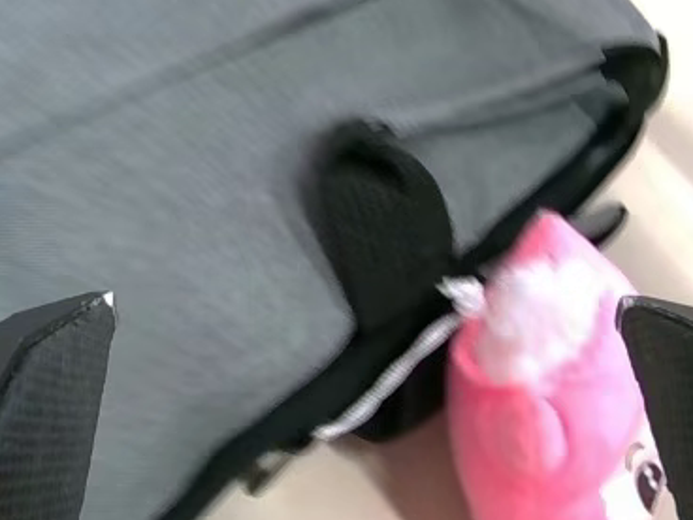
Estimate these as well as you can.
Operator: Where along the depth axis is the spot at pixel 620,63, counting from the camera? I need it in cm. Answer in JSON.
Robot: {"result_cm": 28.6}
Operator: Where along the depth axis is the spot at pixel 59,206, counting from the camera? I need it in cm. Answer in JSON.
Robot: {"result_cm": 15.0}
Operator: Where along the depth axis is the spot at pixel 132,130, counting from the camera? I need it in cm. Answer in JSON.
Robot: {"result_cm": 16.7}
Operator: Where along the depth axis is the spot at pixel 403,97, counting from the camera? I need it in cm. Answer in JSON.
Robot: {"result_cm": 21.9}
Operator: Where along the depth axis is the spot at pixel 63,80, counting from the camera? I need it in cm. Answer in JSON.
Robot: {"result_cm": 16.7}
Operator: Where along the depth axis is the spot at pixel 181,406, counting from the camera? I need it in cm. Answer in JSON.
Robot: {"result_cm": 15.4}
